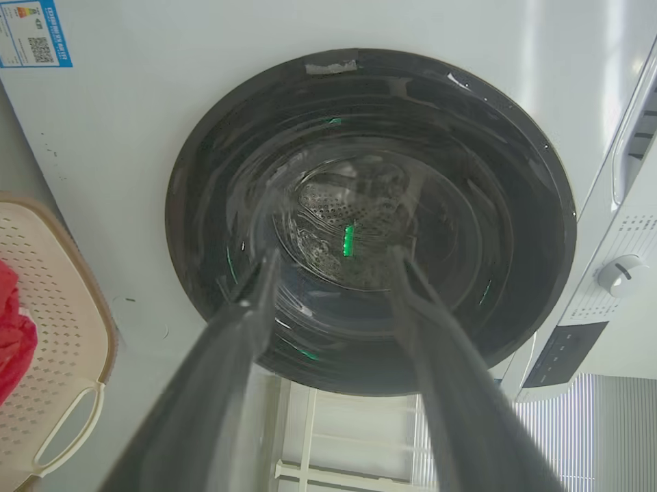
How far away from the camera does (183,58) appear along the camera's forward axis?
1.216 feet

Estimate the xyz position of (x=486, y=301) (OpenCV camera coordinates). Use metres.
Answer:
(0.209, 0.073, 0.437)

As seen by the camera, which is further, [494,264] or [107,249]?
[107,249]

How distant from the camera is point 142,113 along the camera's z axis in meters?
0.415

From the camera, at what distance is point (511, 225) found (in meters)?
0.377

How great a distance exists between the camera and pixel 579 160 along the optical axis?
351 mm

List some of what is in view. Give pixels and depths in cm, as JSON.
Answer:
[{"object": "basket", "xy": [49, 288], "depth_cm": 43.9}]

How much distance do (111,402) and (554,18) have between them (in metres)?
0.904

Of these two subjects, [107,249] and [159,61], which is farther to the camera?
[107,249]

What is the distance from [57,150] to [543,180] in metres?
0.622

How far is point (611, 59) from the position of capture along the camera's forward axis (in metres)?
0.297

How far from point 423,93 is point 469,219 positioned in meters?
0.165

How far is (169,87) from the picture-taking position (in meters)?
0.391

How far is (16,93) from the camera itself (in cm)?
43.5

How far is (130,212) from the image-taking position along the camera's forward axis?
1.644 feet

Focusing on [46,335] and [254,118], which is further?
[46,335]

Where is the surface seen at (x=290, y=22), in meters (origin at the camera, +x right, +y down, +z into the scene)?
(-0.038, -0.226, 0.331)

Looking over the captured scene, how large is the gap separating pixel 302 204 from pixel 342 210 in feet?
0.187
